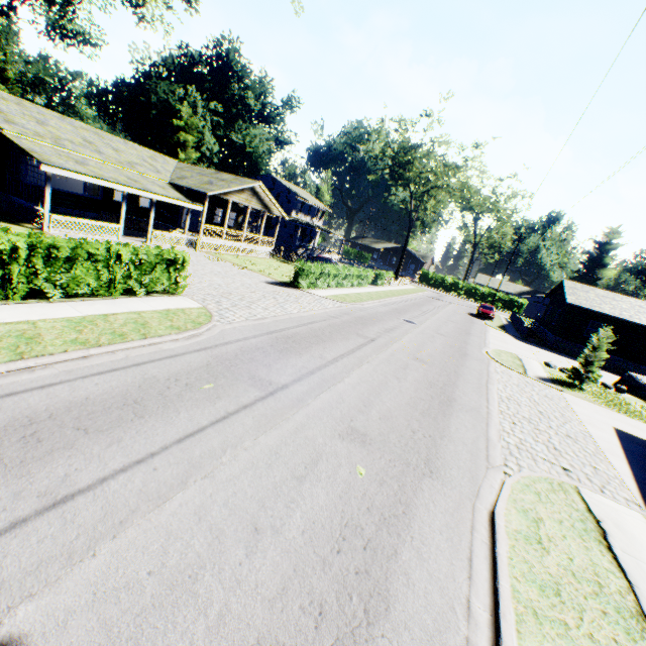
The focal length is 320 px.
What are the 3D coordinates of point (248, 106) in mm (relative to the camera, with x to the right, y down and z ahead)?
(-12877, -37579, 56062)

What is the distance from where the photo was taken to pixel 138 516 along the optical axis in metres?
4.18

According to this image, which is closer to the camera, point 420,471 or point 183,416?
point 183,416

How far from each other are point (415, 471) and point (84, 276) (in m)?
10.8

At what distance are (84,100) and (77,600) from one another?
100.0 m

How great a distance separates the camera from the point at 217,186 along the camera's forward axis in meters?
26.0

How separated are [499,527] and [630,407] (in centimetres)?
1769

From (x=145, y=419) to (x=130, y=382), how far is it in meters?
1.38

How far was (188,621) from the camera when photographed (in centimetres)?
330

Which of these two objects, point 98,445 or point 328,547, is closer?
point 328,547

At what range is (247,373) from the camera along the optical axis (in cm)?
868

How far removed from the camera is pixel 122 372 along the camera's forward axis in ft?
23.3

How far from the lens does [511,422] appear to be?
34.7ft

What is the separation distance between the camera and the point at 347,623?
370cm

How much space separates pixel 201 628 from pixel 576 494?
8.30 metres

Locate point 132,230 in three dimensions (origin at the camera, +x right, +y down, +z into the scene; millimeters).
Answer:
(-15371, -7461, 26094)

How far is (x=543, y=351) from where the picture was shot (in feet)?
89.6

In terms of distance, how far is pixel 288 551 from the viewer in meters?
4.30

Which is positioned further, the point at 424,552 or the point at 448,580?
the point at 424,552

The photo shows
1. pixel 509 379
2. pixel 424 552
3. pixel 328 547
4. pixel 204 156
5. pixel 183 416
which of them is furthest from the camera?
pixel 204 156

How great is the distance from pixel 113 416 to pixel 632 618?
28.6 ft

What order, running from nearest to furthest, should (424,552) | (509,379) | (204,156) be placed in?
(424,552) → (509,379) → (204,156)

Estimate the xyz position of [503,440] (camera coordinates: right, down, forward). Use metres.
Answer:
(5.11, 3.33, 9.16)
